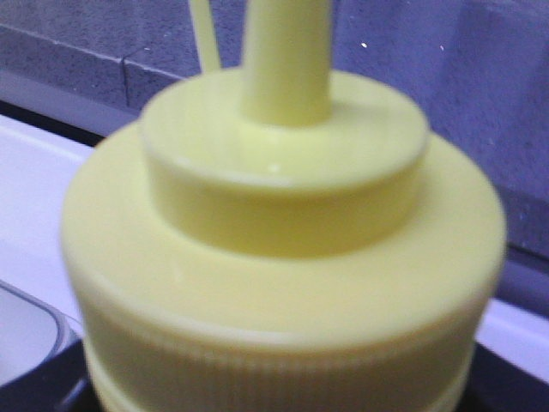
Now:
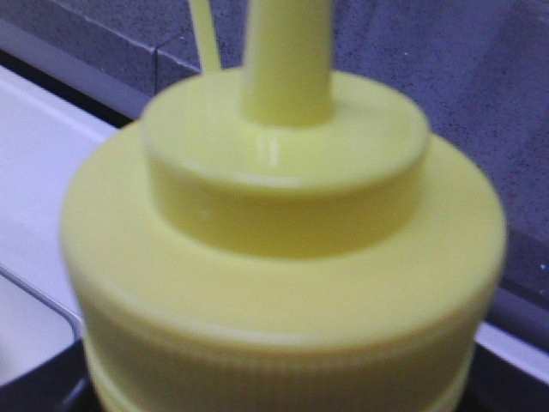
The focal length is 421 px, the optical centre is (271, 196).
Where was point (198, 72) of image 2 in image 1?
[165, 76]
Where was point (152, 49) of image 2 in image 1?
[119, 60]
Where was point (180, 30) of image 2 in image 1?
[145, 43]
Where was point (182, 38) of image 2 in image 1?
[147, 49]
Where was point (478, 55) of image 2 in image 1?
[434, 43]
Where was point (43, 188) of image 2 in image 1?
[24, 208]
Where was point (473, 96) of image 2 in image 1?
[433, 76]
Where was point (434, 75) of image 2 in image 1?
[393, 62]
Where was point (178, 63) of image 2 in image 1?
[145, 69]
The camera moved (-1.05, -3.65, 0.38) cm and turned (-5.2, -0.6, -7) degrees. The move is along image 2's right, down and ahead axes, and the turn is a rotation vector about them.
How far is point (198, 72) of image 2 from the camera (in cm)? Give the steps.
In image 1: (165, 76)
Lens distortion: small
With the camera's turn undone = (165, 76) rotated by (5.2, 0.6, 7) degrees = (185, 22)
Parallax in y = 22 - 72 = -50 px
Pixels from centre = 22 - 196 = -174 px
Depth = (focal length * move down - pixels from centre * move ahead) / parallax = (421 * (-3.65) - (-174) * 0.38) / (-50) = (-1536.65 - (-66.12)) / (-50) = -1470.53 / (-50) = 29.4 cm
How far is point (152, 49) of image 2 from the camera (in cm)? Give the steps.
In image 1: (119, 60)
Lens distortion: small
With the camera's turn undone = (119, 60) rotated by (5.2, 0.6, 7) degrees = (139, -1)
Parallax in y = -1 - 49 = -50 px
Pixels from centre = -1 - 196 = -197 px
Depth = (focal length * move down - pixels from centre * move ahead) / parallax = (421 * (-3.65) - (-197) * 0.38) / (-50) = (-1536.65 - (-74.86)) / (-50) = -1461.79 / (-50) = 29.2 cm
